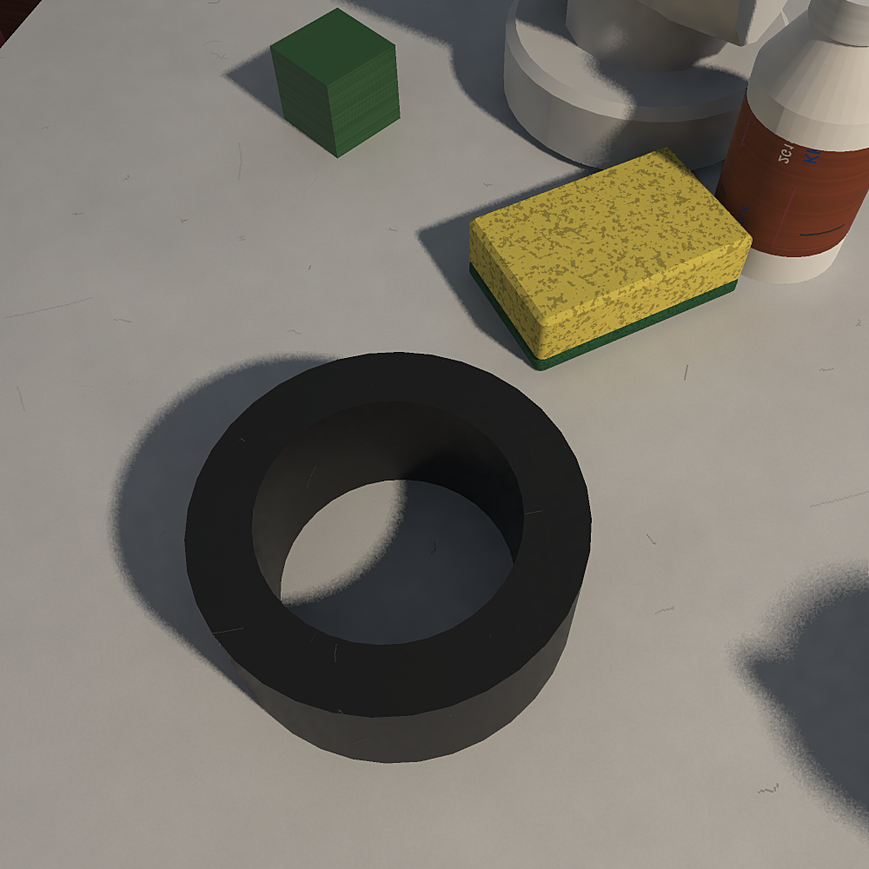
Which is closer: the block @ (x=337, y=81), pixel (x=215, y=636)?
Answer:
Pixel (x=215, y=636).
10 cm — is pixel (x=371, y=665) closer than that to the camera? True or false?
Answer:
False.
checking depth order, pixel (x=832, y=613) or pixel (x=361, y=294) nearer the camera?
Answer:
Pixel (x=832, y=613).
i need the depth for the sponge @ (x=606, y=256)
Answer:
33.5 cm.
Is pixel (x=231, y=459) at a shallower depth than pixel (x=568, y=262)? True or false?
Answer:
True.
How far is pixel (x=322, y=748) from where the picture was taken?
Answer:
27.2 cm.
Measure pixel (x=361, y=294) to the sponge @ (x=606, y=256), straight line.
Answer:
9.6 cm.
